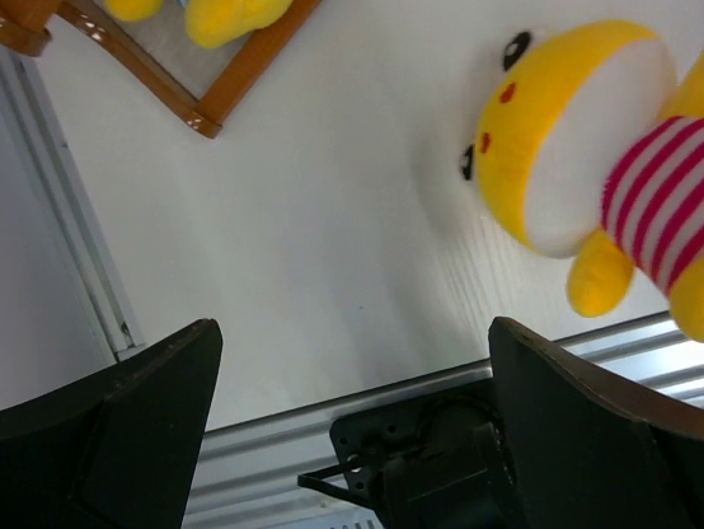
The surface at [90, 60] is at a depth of 0.375 m.
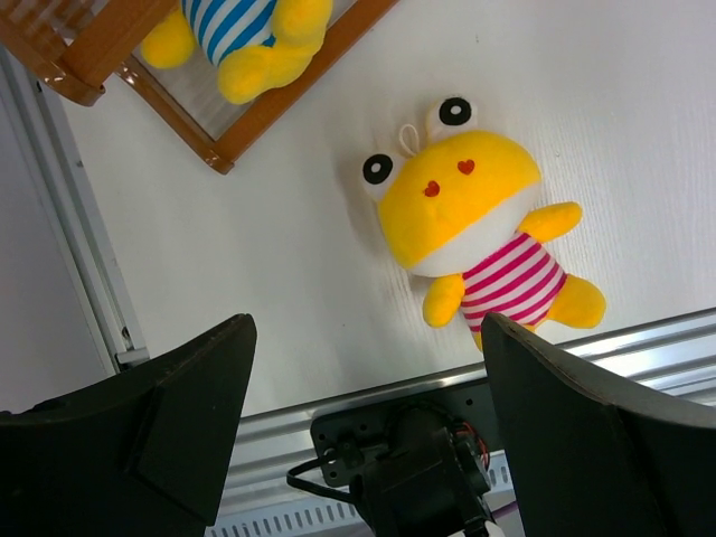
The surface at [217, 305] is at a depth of 0.396 m.
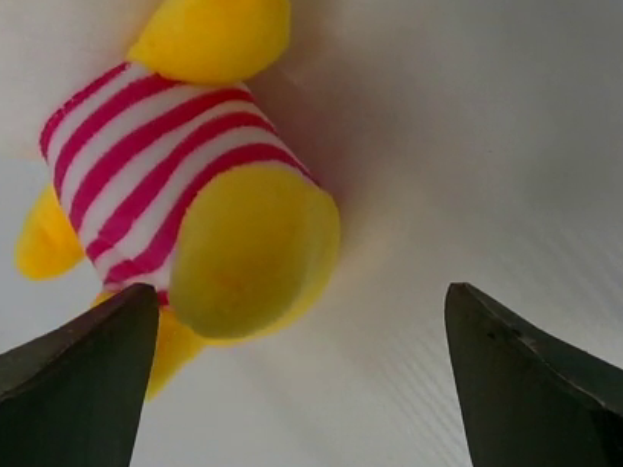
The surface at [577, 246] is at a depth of 0.161 m.
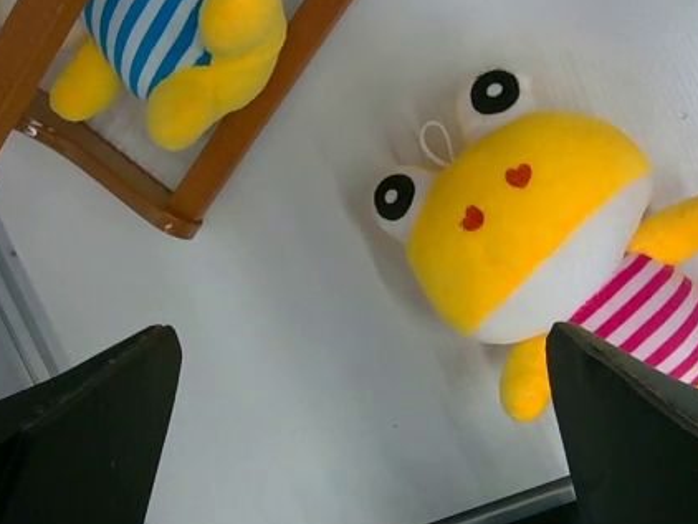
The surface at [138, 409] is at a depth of 0.124 m.
